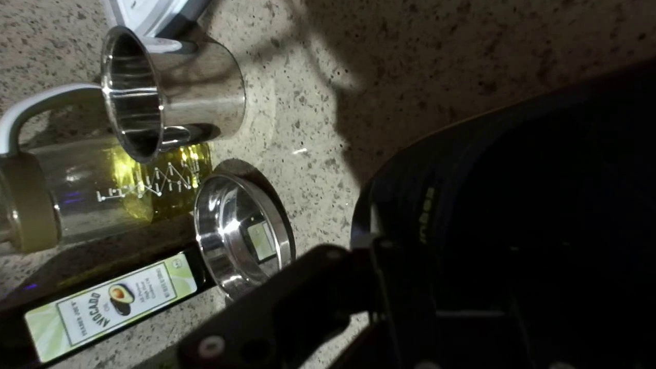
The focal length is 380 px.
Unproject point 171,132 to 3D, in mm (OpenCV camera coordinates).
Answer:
(-123, -41, 299)

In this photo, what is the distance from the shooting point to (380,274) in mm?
104

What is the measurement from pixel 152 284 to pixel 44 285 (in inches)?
3.90

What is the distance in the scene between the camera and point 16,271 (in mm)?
349

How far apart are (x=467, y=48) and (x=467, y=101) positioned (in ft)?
0.091

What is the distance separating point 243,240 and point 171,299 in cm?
9.0

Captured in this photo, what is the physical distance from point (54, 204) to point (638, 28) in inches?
15.21

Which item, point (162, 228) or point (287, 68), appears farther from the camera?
point (162, 228)

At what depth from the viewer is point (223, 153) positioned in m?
0.379

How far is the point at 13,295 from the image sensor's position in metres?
0.345

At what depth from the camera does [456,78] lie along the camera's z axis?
0.208 metres

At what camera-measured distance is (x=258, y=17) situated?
0.300m

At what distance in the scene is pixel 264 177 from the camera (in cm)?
34.2

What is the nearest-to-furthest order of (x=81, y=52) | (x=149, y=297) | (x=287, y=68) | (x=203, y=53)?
(x=287, y=68) → (x=203, y=53) → (x=149, y=297) → (x=81, y=52)

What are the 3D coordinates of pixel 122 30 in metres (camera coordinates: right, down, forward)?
(-0.159, -0.119, 0.294)

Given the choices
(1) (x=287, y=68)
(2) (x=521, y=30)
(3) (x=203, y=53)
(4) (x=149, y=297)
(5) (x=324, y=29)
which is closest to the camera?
(2) (x=521, y=30)

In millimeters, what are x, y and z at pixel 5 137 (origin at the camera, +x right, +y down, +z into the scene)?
(-255, -37, 302)

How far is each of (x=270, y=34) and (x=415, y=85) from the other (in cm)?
13.2

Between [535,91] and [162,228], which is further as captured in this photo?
[162,228]

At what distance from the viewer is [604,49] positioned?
0.164m

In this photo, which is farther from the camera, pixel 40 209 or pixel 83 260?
pixel 83 260

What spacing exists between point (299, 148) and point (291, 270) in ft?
0.644

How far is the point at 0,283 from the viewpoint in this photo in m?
0.340
